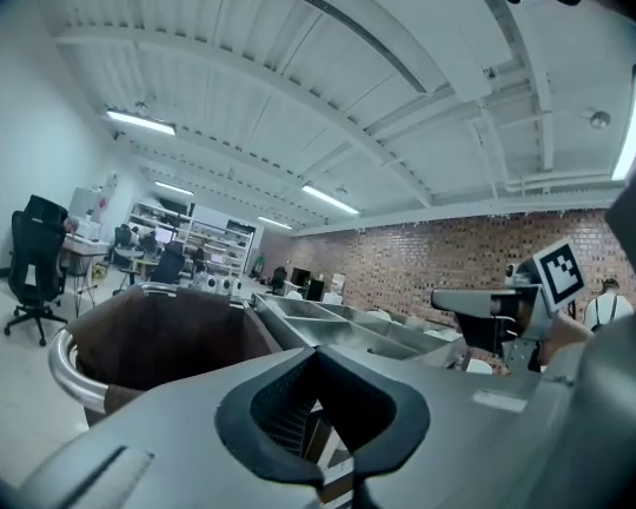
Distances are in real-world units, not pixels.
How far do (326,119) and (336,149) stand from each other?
71.3 cm

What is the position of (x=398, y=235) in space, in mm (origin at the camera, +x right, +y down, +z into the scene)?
(1454, -344, 3058)

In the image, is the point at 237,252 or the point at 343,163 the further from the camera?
the point at 237,252

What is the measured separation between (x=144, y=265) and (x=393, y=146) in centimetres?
384.7

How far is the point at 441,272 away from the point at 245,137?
3.504 m

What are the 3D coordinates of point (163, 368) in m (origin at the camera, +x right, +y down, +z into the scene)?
(-0.412, 0.315, 0.335)

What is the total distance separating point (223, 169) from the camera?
328.9 centimetres

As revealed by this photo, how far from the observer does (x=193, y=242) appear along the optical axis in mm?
4051

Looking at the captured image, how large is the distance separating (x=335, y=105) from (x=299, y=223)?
3.451m

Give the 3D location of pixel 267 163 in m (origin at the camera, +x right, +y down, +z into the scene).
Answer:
(-0.876, -1.626, 2.857)

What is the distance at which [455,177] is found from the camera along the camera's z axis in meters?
2.031

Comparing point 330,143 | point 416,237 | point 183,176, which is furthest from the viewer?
point 183,176

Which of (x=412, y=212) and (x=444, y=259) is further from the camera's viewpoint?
(x=412, y=212)

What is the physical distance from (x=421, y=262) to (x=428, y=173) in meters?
1.328

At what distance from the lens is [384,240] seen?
3264 millimetres

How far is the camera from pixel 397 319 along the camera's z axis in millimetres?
906

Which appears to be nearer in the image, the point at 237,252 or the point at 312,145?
the point at 312,145

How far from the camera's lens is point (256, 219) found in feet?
15.388

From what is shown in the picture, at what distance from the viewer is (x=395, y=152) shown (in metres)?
1.978

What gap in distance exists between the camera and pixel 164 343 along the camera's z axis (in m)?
0.348

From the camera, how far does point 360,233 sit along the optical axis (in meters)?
3.769

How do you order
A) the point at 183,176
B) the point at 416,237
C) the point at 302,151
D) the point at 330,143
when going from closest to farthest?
the point at 330,143 → the point at 302,151 → the point at 416,237 → the point at 183,176

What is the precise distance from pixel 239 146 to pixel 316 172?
1.361 metres
